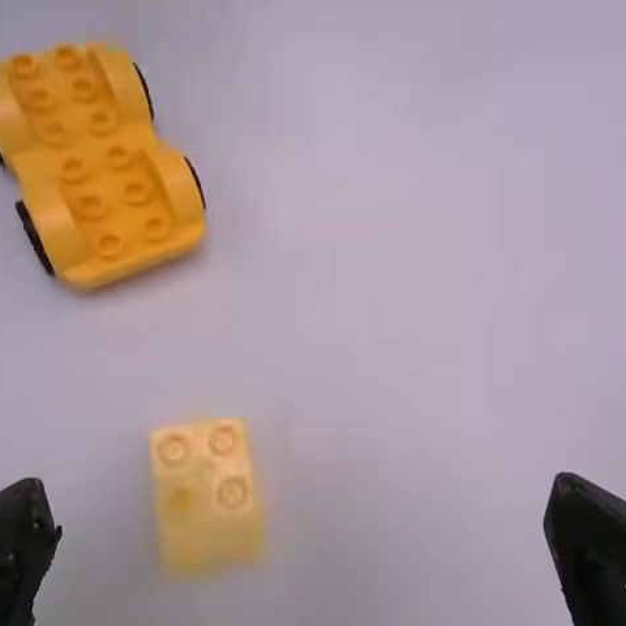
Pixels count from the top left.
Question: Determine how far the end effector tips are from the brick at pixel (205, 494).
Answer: 7.0 cm

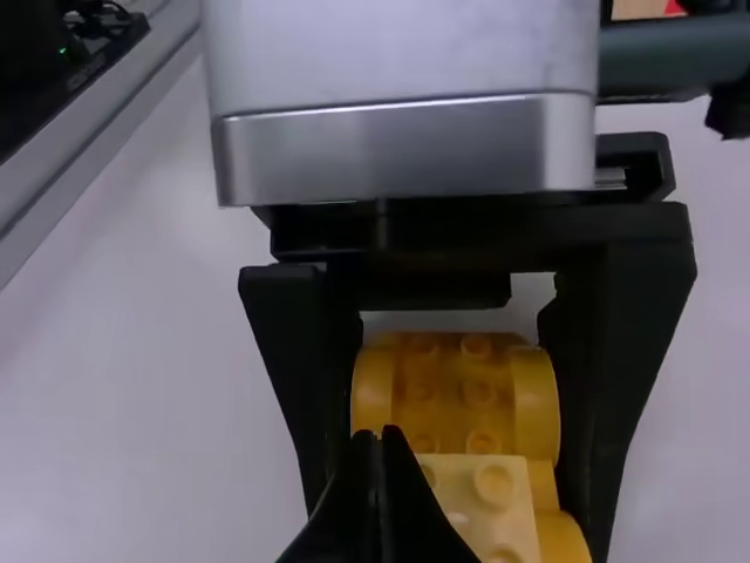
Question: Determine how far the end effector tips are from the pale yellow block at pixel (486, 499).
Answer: 2.3 cm

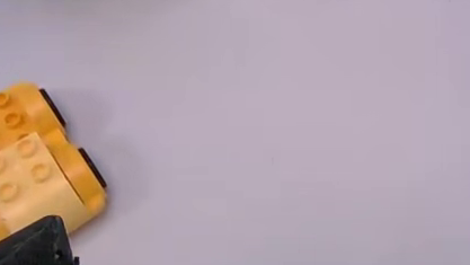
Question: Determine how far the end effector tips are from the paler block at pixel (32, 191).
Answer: 16.6 cm

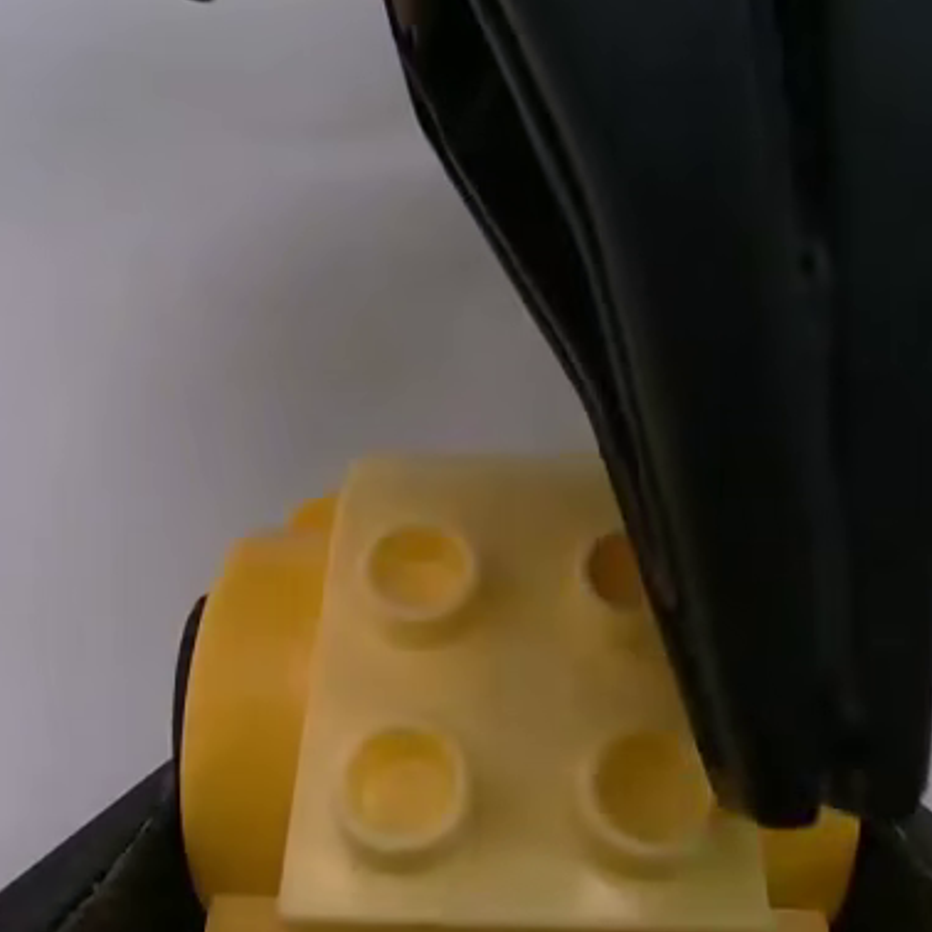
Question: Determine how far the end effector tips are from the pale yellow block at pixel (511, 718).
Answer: 3.2 cm

